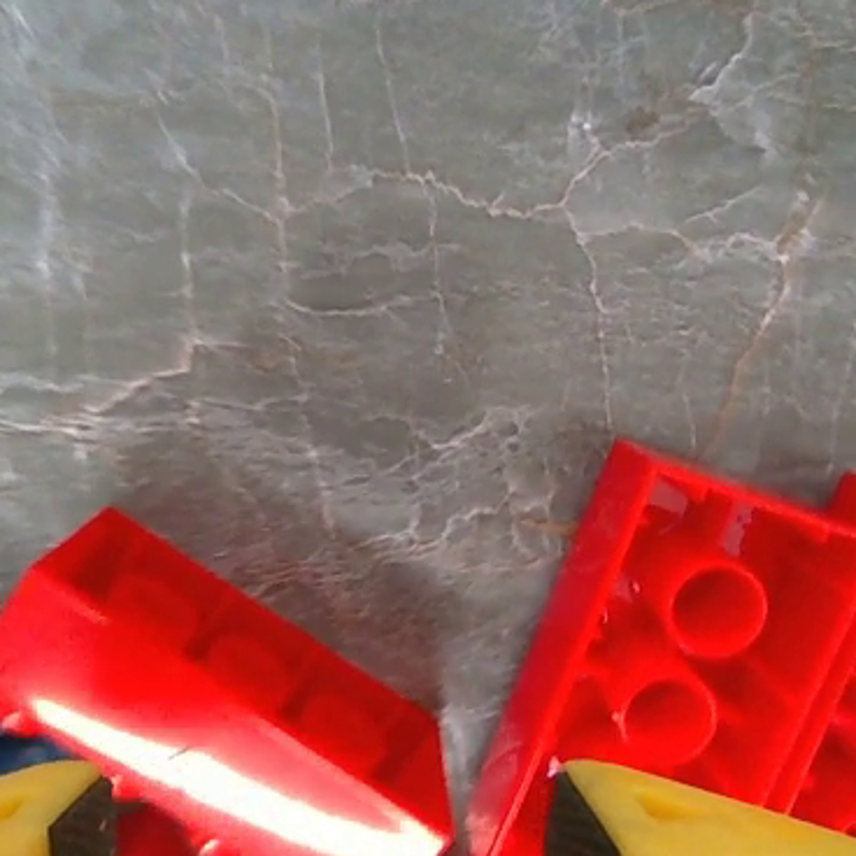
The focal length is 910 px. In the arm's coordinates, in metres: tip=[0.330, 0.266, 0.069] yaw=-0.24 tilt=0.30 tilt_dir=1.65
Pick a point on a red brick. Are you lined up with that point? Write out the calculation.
Red brick: pixel (226, 712)
Spot straight below the gripper: (360, 630)
Gap right in the picture ≈ -0.015 m
Gap up in the picture ≈ -0.001 m
Picture right, in the arm's axes = (cos(yaw), sin(yaw)) = (cos(-0.24), sin(-0.24)) = (0.971, -0.238)
Picture up, in the arm's axes = (-sin(yaw), cos(yaw)) = (0.238, 0.971)
Move = gap right × picture right + gap up × picture up = -0.015 × (0.971, -0.238) + (-0.001) × (0.238, 0.971) = (-0.015, 0.003) m
Target = tip + move = (0.330, 0.266) + (-0.015, 0.003) = (0.315, 0.269) m
Length of the move = √((-0.015)² + 0.003²) = 0.015 m
Lined up (within 0.02 m)? 0.015 < 0.02, so yes
